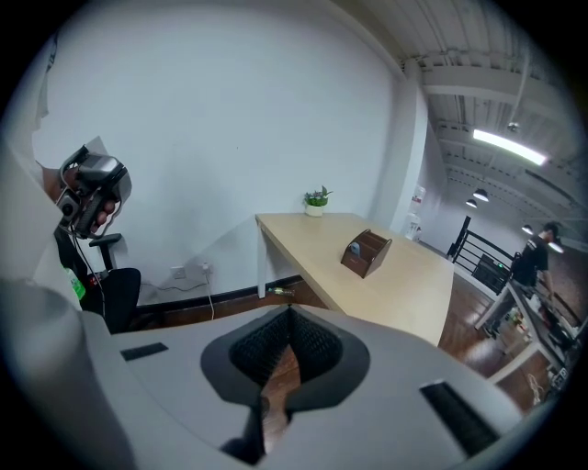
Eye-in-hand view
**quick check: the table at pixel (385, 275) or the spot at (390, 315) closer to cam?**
The spot at (390, 315)

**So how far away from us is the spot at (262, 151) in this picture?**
About 73.4 centimeters

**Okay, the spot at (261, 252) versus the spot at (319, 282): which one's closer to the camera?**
The spot at (319, 282)

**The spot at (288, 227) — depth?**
About 74.2 centimeters

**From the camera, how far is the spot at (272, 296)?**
About 118.5 centimeters

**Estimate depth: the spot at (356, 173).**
About 115.4 centimeters

